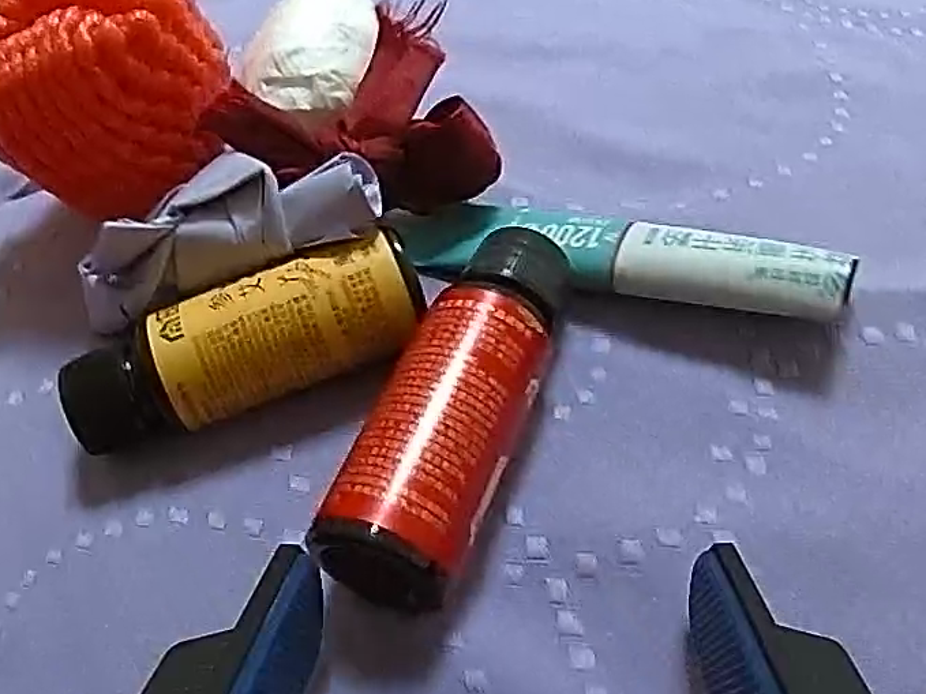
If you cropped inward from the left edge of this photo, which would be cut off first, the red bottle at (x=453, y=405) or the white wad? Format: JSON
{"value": "the white wad"}
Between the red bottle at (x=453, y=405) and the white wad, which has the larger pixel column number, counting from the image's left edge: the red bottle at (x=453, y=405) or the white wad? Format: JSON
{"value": "the red bottle"}
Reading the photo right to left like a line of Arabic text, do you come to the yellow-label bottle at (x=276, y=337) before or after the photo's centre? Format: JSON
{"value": "after"}
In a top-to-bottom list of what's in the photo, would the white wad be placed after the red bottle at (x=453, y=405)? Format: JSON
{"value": "no"}
